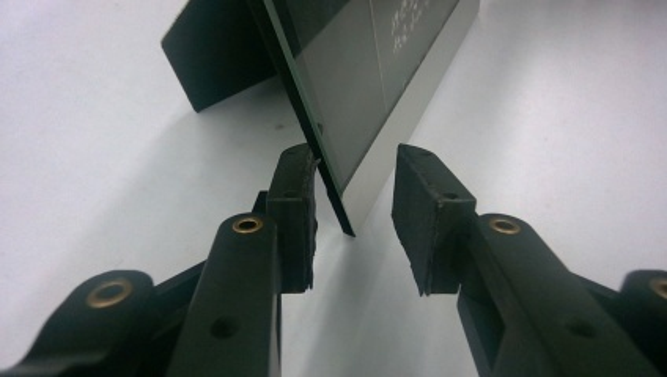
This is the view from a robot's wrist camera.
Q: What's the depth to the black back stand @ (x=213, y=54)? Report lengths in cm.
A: 15.1 cm
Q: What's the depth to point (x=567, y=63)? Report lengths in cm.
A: 17.9 cm
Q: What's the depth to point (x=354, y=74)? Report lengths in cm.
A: 9.0 cm
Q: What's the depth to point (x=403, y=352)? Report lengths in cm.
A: 11.4 cm
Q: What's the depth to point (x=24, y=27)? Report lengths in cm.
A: 19.7 cm
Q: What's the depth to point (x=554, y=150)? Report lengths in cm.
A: 15.2 cm
